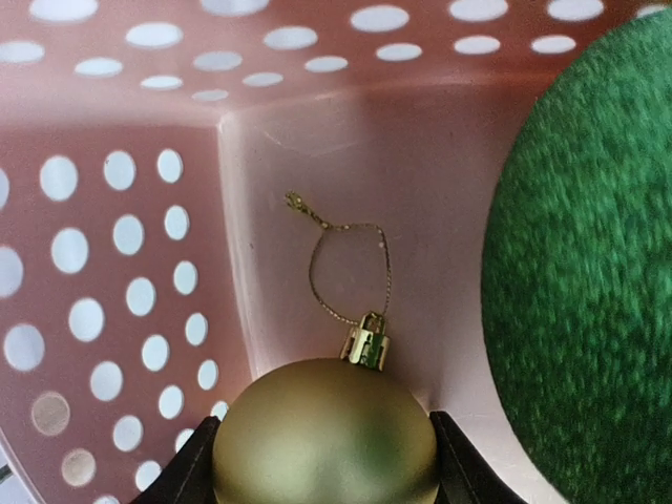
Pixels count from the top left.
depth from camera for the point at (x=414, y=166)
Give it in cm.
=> 8.3 cm
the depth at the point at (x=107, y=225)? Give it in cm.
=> 6.9 cm
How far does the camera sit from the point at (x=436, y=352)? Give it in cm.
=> 9.3 cm
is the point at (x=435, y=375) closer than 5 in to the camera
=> yes
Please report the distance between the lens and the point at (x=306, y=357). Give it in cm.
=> 10.8 cm
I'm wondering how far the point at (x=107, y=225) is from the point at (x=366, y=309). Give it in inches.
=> 2.7 in
